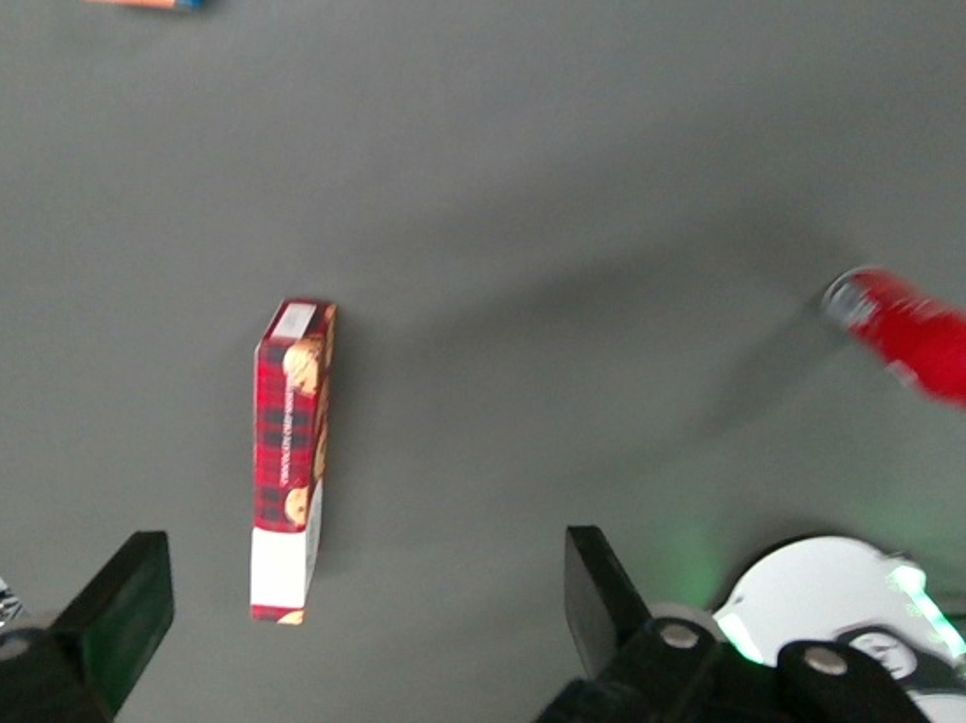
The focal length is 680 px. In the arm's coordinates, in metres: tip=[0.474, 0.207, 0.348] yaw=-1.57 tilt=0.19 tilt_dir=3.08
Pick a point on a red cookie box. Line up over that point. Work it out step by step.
Red cookie box: pixel (290, 461)
Spot straight below the gripper: (398, 216)
Offset right in the picture ~ -0.073 m
Offset up in the picture ~ -0.150 m
Picture right, in the arm's axes = (cos(yaw), sin(yaw)) = (cos(-1.57), sin(-1.57)) = (0.001, -1.000)
Picture up, in the arm's axes = (-sin(yaw), cos(yaw)) = (1.000, 0.001)
Move = offset right * picture right + offset up * picture up = -0.073 * (0.001, -1.000) + (-0.150) * (1.000, 0.001) = (-0.150, 0.073) m
Target = tip + move = (0.474, 0.207) + (-0.150, 0.073) = (0.324, 0.280) m
Distance to move = sqrt((-0.150)**2 + 0.073**2) = 0.167 m
Lined up before moving (within 0.02 m)? 0.167 >= 0.02, so no
